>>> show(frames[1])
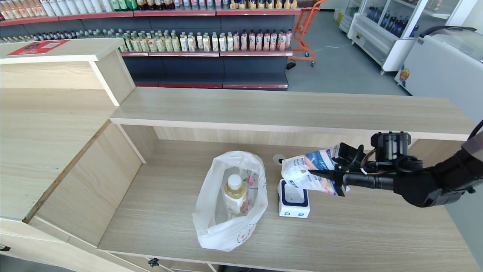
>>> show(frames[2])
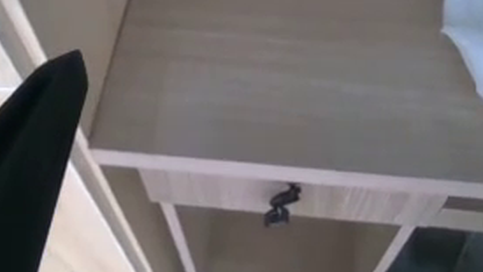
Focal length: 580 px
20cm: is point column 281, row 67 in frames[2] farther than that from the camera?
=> yes
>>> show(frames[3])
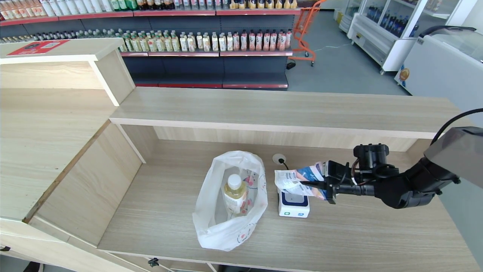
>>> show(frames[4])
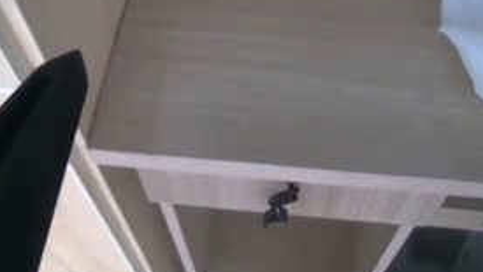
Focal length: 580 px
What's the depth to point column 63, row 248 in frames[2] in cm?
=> ~71.1cm
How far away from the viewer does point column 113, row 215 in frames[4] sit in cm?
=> ~62.3cm
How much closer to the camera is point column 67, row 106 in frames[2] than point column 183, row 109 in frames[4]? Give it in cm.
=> 39.3cm
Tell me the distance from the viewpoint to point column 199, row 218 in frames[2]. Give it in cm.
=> ~93.4cm
